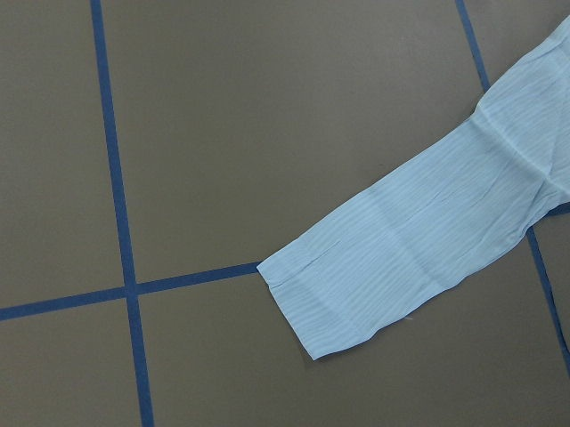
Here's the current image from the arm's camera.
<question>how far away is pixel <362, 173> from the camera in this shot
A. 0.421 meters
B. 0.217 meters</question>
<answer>A</answer>
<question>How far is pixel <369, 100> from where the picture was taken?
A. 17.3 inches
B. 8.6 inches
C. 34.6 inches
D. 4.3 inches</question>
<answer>A</answer>
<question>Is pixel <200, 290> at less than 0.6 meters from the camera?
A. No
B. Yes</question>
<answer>B</answer>
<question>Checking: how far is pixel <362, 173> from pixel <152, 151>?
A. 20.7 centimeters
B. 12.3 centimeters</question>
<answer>A</answer>
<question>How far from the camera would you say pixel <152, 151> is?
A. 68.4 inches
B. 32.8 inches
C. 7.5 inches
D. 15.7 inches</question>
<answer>D</answer>
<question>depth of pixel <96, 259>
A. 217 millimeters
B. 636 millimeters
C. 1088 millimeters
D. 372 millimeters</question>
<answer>D</answer>
